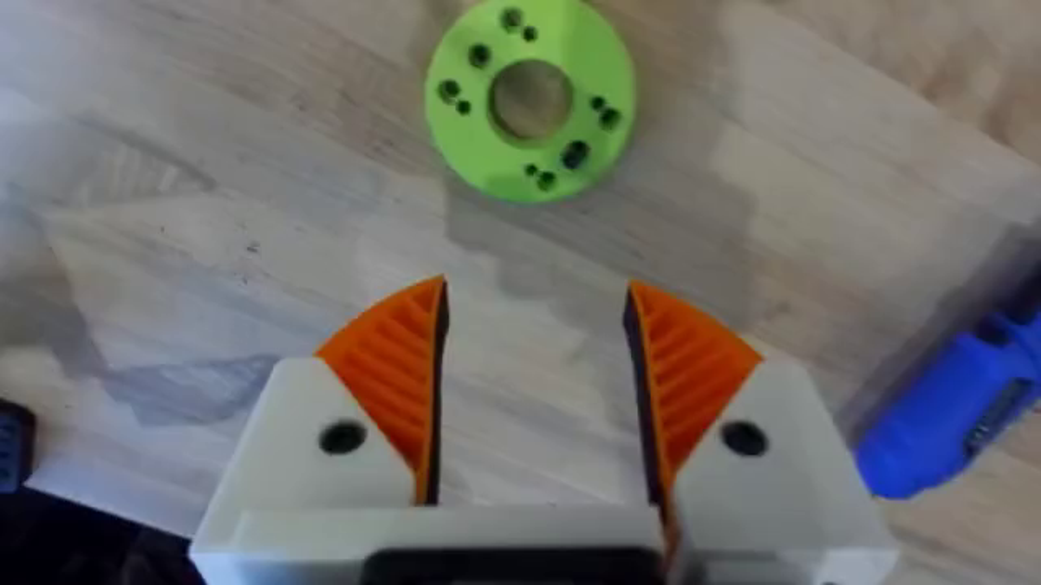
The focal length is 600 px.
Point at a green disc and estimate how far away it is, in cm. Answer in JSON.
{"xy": [511, 31], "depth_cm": 23.9}
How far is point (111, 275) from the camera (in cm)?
31.9
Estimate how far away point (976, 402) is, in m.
0.30
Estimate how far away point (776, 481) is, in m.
0.11
